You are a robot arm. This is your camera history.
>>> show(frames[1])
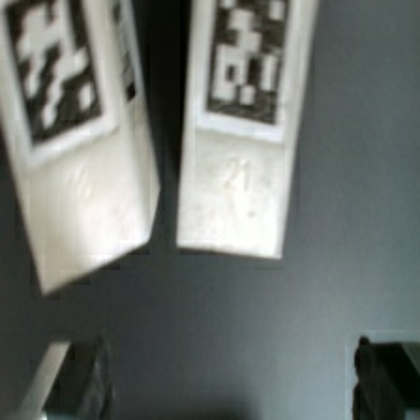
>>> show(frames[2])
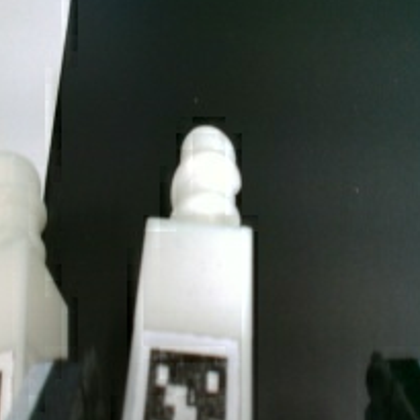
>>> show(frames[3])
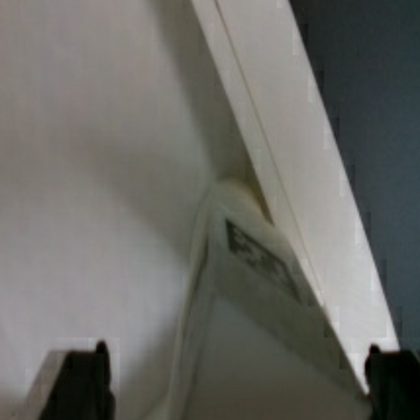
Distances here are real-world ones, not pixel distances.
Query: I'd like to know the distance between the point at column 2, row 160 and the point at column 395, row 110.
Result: It comes to 17 centimetres.
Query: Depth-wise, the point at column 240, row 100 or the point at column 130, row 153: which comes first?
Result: Looks like the point at column 240, row 100.
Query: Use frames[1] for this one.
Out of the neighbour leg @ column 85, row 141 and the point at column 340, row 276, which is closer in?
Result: It looks like the neighbour leg @ column 85, row 141 is nearer.
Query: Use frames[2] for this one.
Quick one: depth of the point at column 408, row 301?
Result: Its depth is about 12 centimetres.
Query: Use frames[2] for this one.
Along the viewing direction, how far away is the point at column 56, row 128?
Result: Around 15 centimetres.
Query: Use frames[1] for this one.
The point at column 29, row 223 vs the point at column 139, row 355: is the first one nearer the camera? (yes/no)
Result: Yes.
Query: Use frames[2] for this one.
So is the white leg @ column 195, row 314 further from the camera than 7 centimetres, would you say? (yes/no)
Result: Yes.
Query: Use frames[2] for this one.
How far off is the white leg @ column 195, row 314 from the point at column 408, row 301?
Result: The distance is about 8 centimetres.
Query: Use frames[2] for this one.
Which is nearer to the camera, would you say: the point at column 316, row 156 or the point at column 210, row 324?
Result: It looks like the point at column 210, row 324 is nearer.
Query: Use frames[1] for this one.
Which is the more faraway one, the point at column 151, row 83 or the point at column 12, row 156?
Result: The point at column 151, row 83.
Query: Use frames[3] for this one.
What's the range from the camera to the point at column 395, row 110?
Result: The depth is 14 centimetres.
